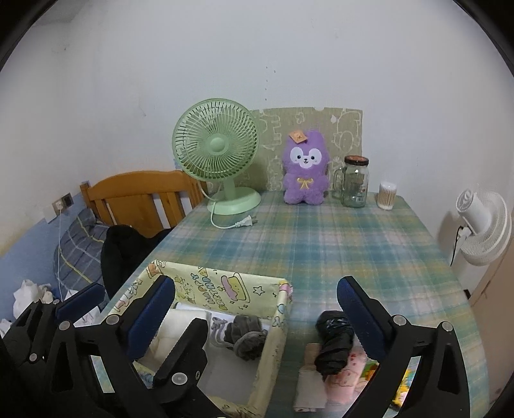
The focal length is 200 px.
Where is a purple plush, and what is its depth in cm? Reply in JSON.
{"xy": [305, 170], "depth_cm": 52.4}
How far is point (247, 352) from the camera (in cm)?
19.3
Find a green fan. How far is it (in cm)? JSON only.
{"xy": [215, 150], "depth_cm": 43.4}
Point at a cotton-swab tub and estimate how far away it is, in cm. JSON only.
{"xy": [387, 194], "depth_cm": 47.3}
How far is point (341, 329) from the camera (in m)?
0.195
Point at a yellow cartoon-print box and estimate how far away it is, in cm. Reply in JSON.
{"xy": [224, 284], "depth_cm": 23.4}
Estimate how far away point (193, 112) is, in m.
0.392
